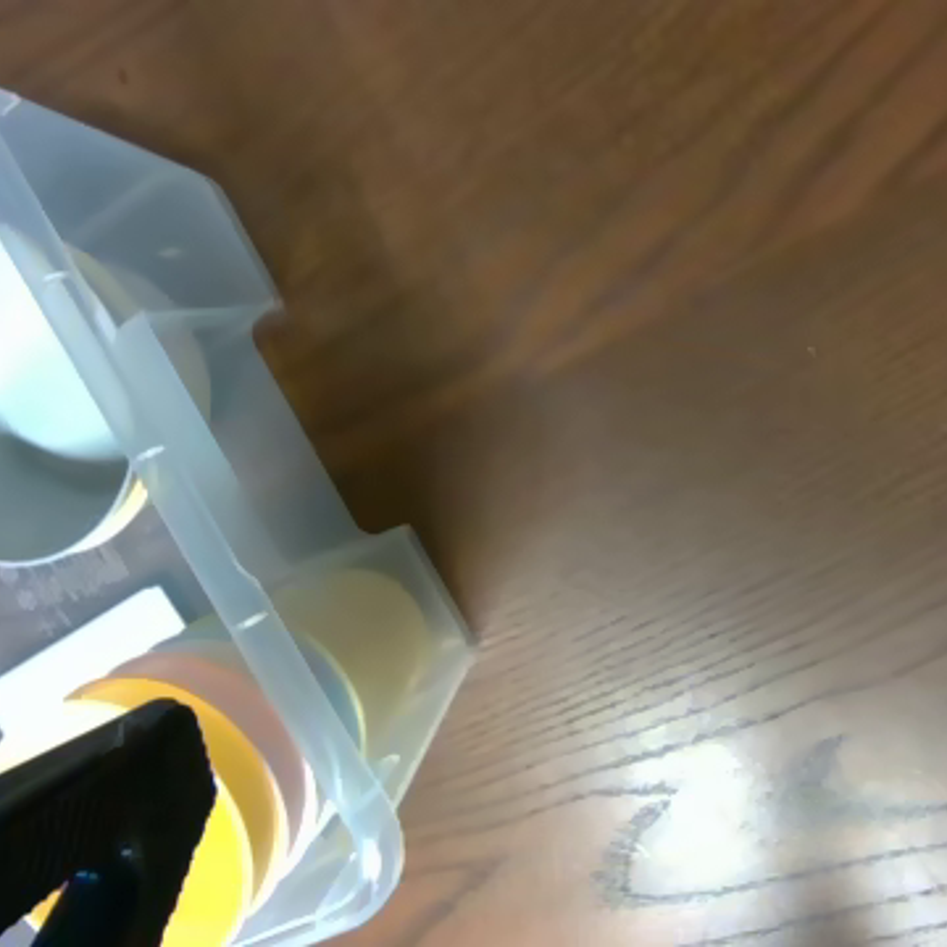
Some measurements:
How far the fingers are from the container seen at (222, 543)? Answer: approximately 17.1 centimetres
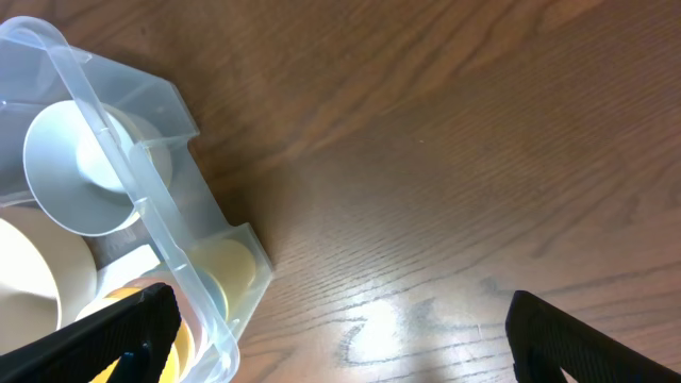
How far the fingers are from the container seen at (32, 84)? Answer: approximately 32.6 centimetres
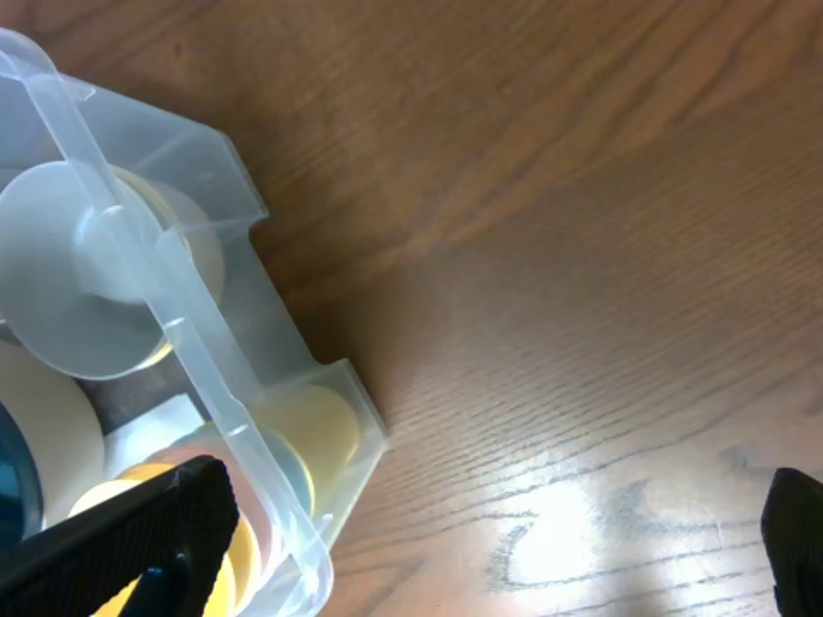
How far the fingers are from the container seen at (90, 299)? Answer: approximately 35.6 centimetres
